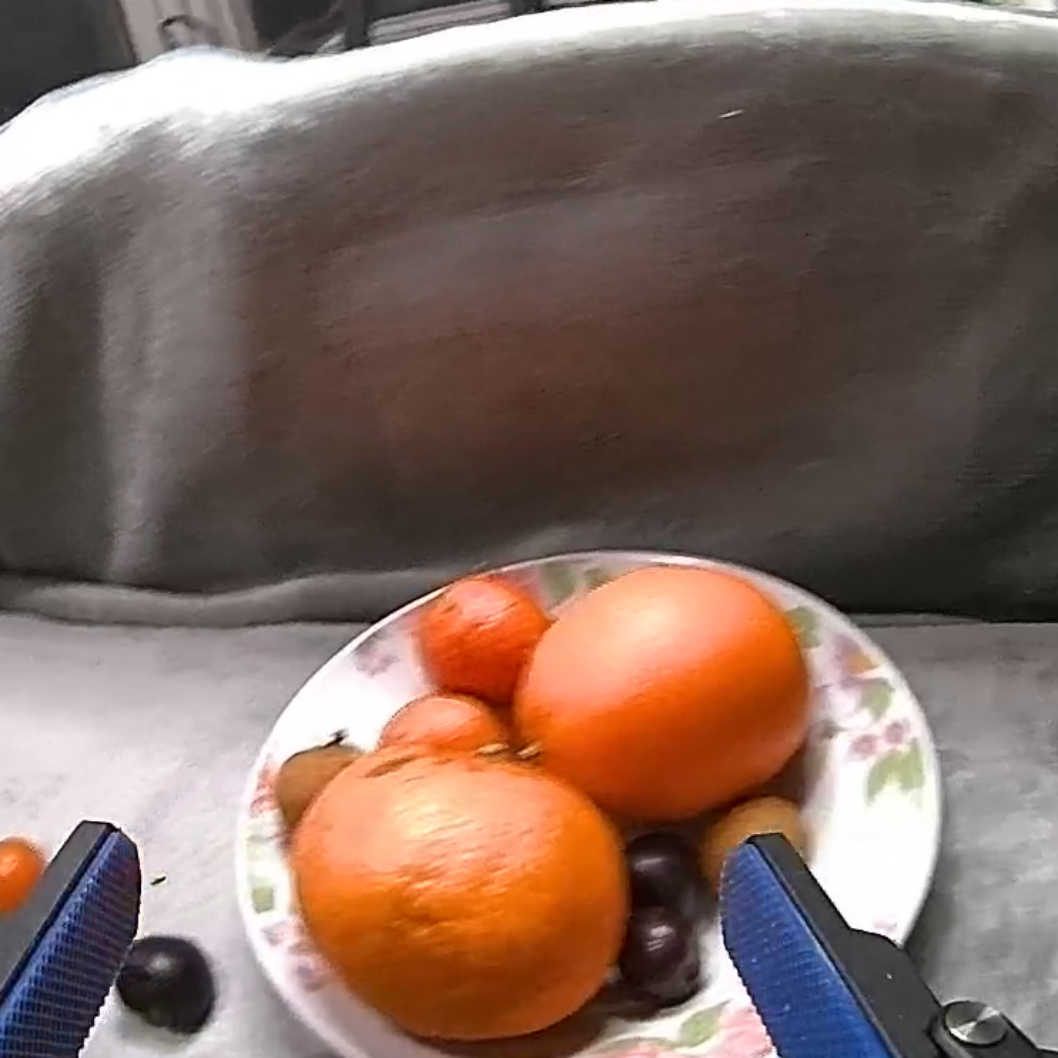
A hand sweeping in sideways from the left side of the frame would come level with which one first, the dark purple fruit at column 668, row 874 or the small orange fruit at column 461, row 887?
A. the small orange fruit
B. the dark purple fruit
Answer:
A. the small orange fruit
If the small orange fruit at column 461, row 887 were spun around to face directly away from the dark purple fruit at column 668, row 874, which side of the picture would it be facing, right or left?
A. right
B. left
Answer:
B. left
